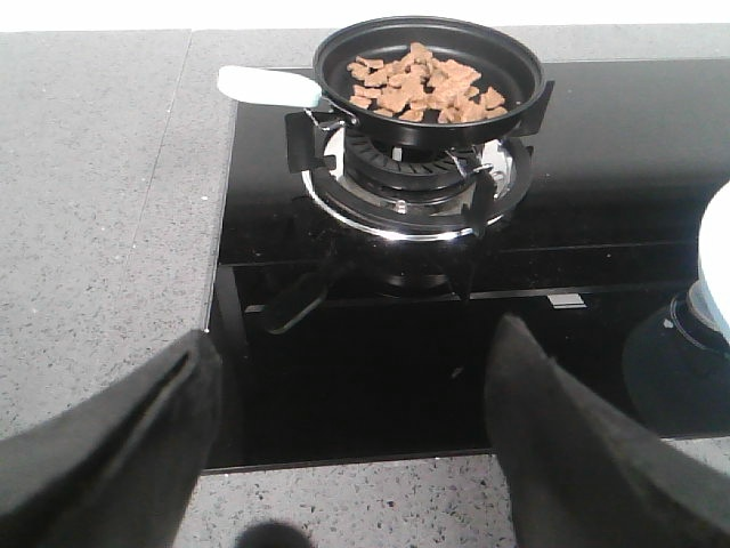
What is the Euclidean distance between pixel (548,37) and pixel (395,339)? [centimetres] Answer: roughly 47.5 centimetres
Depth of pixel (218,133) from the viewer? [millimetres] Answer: roughly 497 millimetres
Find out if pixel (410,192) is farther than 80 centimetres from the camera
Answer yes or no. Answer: no
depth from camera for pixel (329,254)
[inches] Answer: roughly 15.3 inches
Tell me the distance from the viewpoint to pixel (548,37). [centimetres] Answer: roughly 65.2 centimetres
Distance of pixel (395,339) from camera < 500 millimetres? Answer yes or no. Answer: yes
